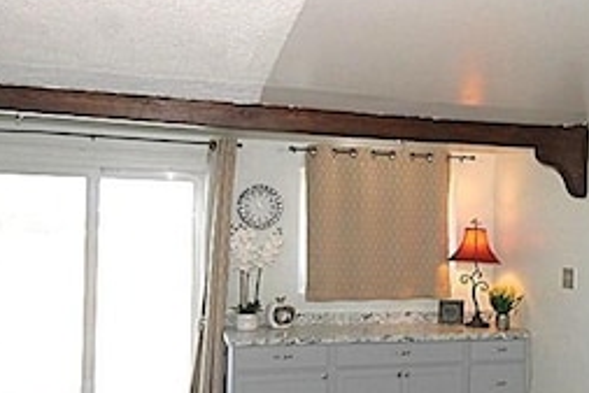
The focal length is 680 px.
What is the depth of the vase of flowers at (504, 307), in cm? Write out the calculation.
Opposite edges: (506, 283), (506, 330)
Physical size ~ 33.4 cm
Apparent size = 330 - 283 = 47 px
Distance from the camera = focal length * physical size / apparent size = 680 * 33.4 / 47 = 483.2 cm
